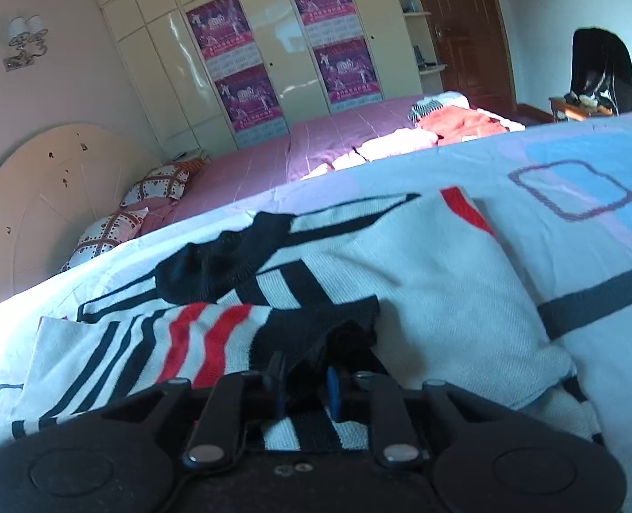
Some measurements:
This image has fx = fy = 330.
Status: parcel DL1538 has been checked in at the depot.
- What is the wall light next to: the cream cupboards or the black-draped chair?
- The wall light is next to the cream cupboards.
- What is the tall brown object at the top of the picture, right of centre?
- a door
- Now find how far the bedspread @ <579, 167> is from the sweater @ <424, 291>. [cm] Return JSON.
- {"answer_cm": 27}
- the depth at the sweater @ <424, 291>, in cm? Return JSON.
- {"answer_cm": 19}
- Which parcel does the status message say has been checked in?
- DL1538
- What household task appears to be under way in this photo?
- folding clothes
